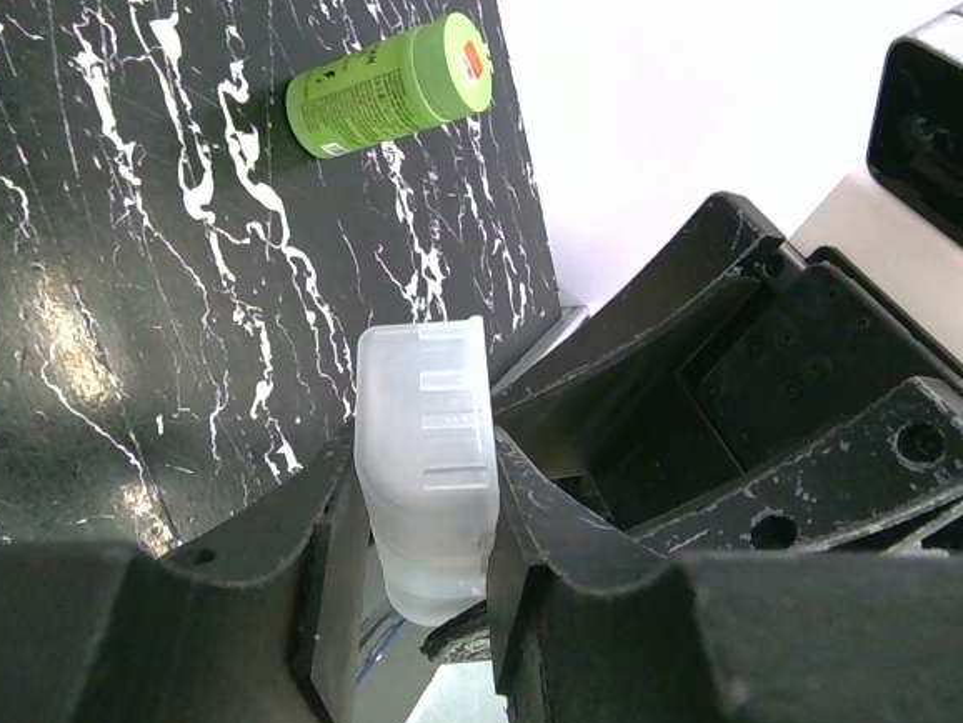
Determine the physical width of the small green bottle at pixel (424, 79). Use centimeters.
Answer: 5
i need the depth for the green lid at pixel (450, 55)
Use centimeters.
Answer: 31
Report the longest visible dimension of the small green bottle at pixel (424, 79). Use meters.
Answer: 0.11
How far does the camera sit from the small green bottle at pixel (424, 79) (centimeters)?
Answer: 32
